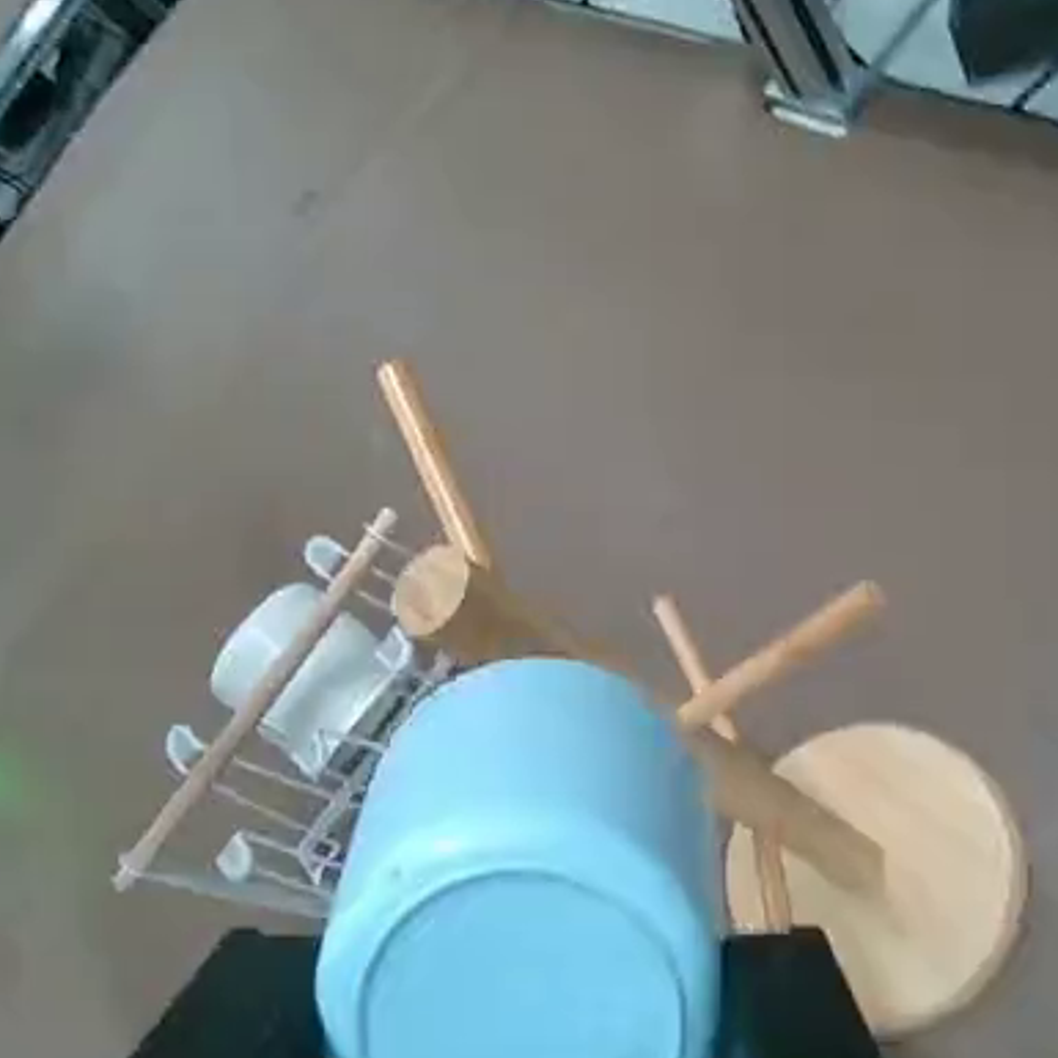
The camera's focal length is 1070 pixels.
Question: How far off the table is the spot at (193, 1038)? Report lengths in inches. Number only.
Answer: 17.4

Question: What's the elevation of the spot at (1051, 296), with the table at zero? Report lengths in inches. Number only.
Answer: 0.0

